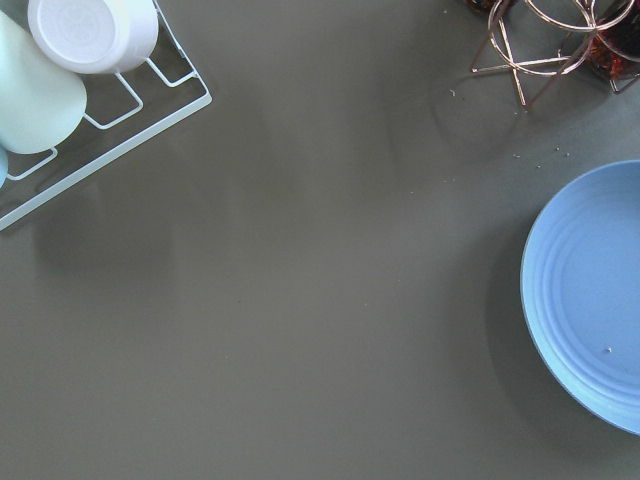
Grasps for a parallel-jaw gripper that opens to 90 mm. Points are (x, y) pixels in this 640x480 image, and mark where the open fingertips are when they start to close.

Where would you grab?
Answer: [[146, 94], [196, 28]]

